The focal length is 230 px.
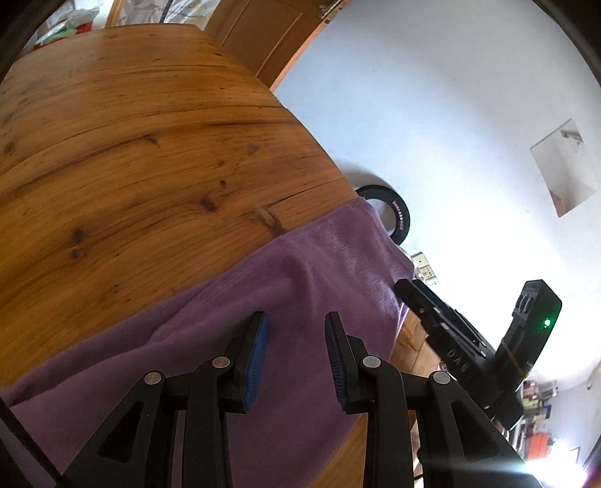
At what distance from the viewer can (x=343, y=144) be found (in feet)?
3.92

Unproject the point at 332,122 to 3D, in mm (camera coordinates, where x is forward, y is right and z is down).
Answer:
(1154, 186, -775)

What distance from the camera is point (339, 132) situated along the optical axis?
1163mm

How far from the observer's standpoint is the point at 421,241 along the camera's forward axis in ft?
3.99

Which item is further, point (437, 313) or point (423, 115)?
point (423, 115)

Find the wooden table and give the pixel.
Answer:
[132, 149]

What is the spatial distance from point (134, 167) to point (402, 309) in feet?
0.84

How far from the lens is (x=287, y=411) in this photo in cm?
11.5

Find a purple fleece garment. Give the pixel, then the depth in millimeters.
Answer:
(286, 285), 148 millimeters

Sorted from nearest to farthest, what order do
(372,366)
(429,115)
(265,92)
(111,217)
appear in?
(372,366), (111,217), (265,92), (429,115)

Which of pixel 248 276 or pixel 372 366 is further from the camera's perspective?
pixel 248 276

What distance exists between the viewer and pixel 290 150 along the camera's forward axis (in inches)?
8.97

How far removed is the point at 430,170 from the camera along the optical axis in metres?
0.99

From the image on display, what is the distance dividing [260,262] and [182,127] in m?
0.14

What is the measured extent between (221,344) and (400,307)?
0.16 metres

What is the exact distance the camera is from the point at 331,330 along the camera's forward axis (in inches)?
4.26

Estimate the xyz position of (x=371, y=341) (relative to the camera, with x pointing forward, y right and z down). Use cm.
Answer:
(16.6, 5.6, 6.5)

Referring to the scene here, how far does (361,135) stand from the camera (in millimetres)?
1105

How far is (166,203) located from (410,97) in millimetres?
1207
